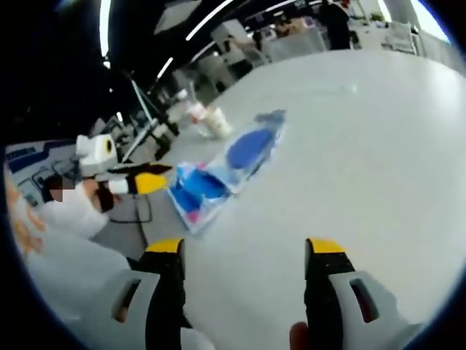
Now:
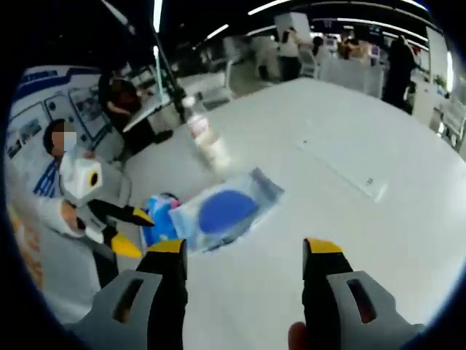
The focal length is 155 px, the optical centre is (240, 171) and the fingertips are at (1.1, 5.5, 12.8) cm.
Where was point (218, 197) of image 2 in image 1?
[239, 141]
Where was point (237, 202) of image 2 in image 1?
[256, 136]
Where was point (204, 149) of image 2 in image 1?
[210, 119]
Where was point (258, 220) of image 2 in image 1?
[275, 143]
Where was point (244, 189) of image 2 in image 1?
[256, 128]
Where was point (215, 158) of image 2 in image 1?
[220, 125]
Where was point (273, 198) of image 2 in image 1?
[281, 120]
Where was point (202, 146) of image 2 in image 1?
[206, 119]
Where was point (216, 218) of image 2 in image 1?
[245, 152]
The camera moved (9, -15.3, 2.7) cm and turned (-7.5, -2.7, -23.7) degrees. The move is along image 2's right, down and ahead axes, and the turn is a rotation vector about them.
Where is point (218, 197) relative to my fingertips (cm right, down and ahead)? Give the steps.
Match in image 1: (239, 141)
Lens distortion: small
With the camera's turn undone = (239, 141) rotated by (7.5, 2.7, 23.7) degrees = (263, 124)
Disparity in y = 124 - 197 = -73 px
Pixels from centre = 124 - 171 = -47 px
Depth = (focal length * move down - pixels from centre * move ahead) / disparity = (155 * (-15.3) - (-47) * 2.7) / (-73) = (-2371.5 - (-126.9)) / (-73) = -2244.6 / (-73) = 30.7 cm
Right of the camera: about -4.5 cm
Down from the camera: about 5.2 cm
From the fingertips = (right, down, depth) - fingertips = (-4.5, 5.2, 30.7) - (1.1, 5.5, 12.8) = (-5.6, -0.3, 17.9) cm
Would closing now pinch that exact spot? no
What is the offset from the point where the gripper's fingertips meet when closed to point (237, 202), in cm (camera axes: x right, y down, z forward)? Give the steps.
Match in image 1: (256, 136)
Lens distortion: small
With the camera's turn undone = (256, 136) rotated by (7.5, 2.7, 23.7) degrees = (282, 126)
Disparity in y = 126 - 202 = -76 px
Pixels from centre = 126 - 171 = -45 px
Depth = (focal length * move down - pixels from centre * move ahead) / disparity = (155 * (-15.3) - (-45) * 2.7) / (-76) = (-2371.5 - (-121.5)) / (-76) = -2250 / (-76) = 29.6 cm
Right of the camera = (x - centre x) * depth / focal length = (237 - 240) * 29.6 / 155 = -0.6 cm
Down from the camera = (y - centre y) * depth / focal length = (202 - 171) * 29.6 / 155 = 5.9 cm
From the fingertips = (right, down, depth) - fingertips = (-0.6, 5.9, 29.6) - (1.1, 5.5, 12.8) = (-1.7, 0.4, 16.8) cm
Would closing now pinch that exact spot? no
